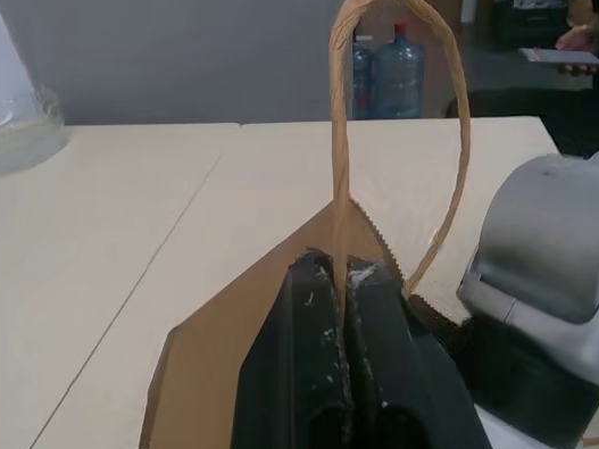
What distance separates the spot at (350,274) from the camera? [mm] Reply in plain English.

The spot at (350,274) lies at roughly 79 millimeters from the camera.

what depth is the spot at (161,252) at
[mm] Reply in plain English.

Along the camera's viewing axis, the spot at (161,252) is 415 millimeters out.

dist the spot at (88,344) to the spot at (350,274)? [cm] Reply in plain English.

The distance of the spot at (88,344) from the spot at (350,274) is about 31.5 centimeters.

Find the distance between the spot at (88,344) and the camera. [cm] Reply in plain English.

In this image, the depth of the spot at (88,344) is roughly 33.2 centimeters.

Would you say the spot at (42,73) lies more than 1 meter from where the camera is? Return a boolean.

False

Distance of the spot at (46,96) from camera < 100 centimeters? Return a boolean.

True

